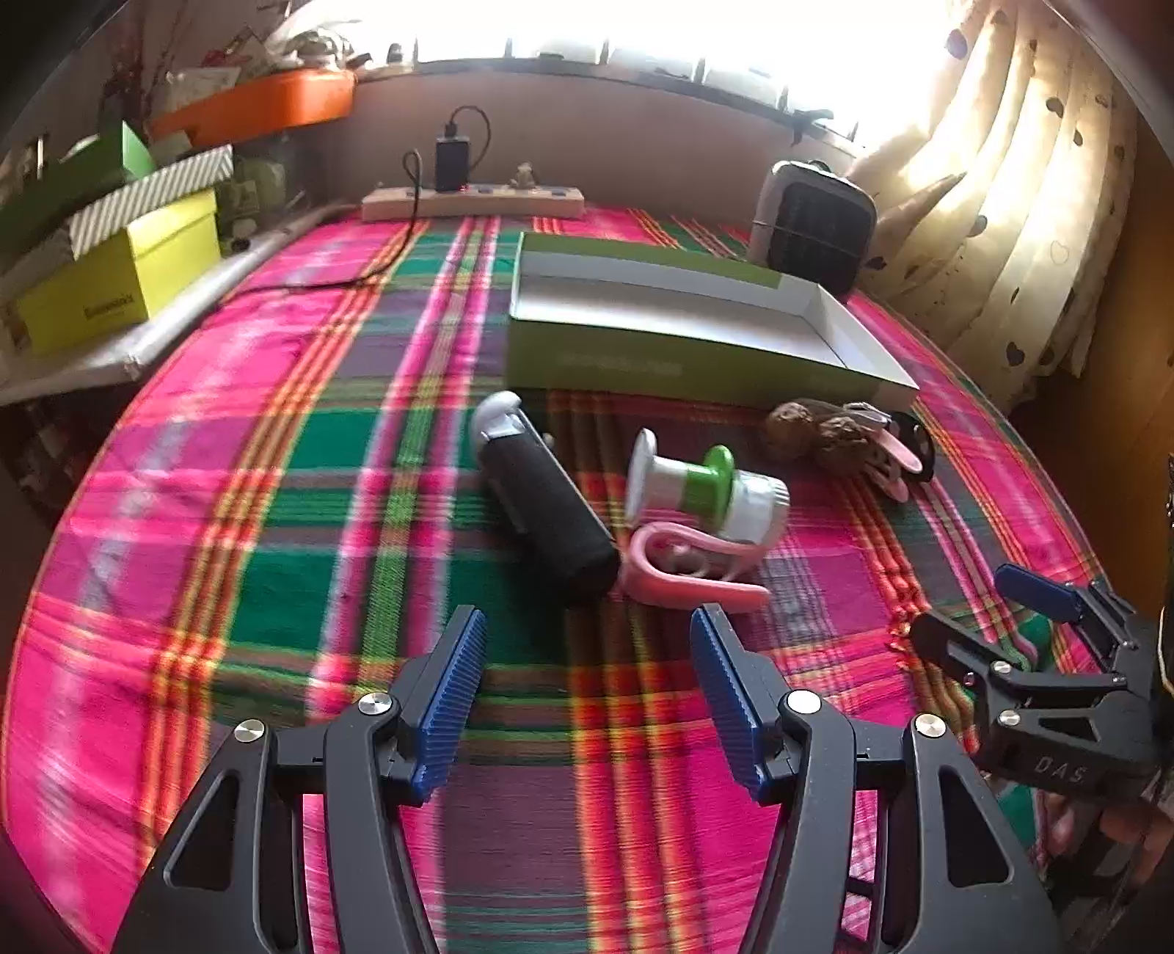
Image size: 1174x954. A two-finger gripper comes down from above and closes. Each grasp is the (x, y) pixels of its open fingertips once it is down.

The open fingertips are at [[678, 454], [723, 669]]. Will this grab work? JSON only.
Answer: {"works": true}

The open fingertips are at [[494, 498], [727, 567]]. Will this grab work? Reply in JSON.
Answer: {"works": false, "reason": "too_narrow"}

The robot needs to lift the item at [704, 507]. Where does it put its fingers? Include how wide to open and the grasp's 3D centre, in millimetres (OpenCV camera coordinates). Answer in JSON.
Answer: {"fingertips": [[591, 495], [795, 556]], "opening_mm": 79, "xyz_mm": [39, 10, 155]}

